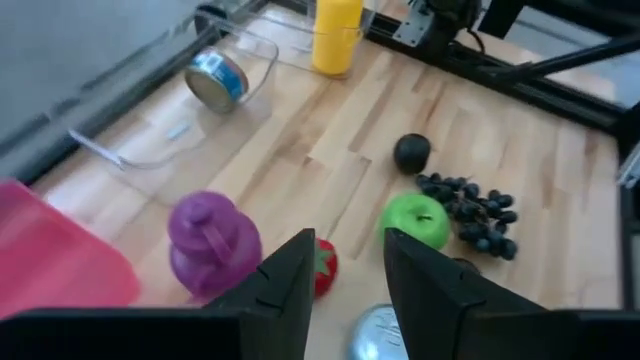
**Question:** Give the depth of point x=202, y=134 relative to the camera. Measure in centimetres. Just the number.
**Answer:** 48.2

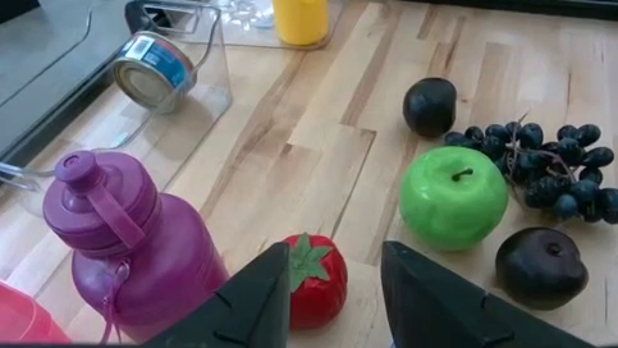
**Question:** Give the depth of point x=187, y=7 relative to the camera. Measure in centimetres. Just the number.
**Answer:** 63.5

